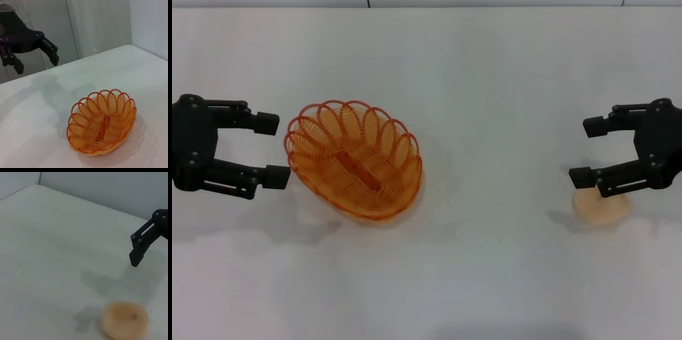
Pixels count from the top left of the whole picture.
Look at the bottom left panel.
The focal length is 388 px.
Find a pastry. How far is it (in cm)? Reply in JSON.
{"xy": [125, 321], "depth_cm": 54.8}
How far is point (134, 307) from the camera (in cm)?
56.8
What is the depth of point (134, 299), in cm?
63.4
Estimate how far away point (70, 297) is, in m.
0.595
